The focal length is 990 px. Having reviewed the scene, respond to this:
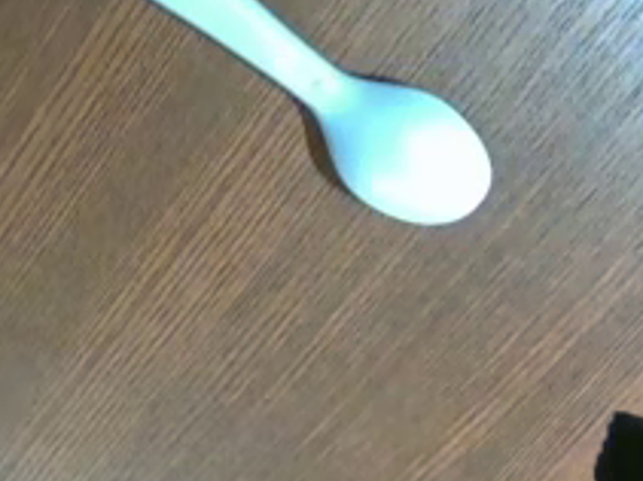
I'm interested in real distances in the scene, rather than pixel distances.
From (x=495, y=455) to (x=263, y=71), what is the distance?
148 mm

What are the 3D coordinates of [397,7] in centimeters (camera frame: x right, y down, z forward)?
(1.9, -6.0, 26.2)

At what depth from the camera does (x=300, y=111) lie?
26.9 cm

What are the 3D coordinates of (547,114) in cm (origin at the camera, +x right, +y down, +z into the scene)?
(5.8, -3.5, 28.5)

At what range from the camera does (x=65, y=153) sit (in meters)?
0.260

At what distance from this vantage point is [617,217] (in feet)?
1.002

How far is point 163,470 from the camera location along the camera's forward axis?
0.314m

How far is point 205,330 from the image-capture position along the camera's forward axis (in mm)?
294

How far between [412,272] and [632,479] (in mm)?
203

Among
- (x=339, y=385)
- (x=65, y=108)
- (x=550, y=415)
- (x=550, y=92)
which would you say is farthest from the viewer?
(x=550, y=415)

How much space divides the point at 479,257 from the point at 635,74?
0.210ft

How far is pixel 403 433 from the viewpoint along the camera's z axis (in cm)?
32.6

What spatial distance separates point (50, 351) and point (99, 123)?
7.3cm

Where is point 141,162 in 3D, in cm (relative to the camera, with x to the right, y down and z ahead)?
(-4.8, -2.1, 26.6)

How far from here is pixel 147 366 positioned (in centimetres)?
29.6

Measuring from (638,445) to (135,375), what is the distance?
0.709ft

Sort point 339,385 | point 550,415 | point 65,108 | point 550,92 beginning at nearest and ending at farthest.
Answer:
point 65,108, point 550,92, point 339,385, point 550,415

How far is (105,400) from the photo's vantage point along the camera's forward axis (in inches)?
11.74

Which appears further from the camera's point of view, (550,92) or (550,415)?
(550,415)

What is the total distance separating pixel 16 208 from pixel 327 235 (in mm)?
87

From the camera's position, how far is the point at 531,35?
0.274 meters
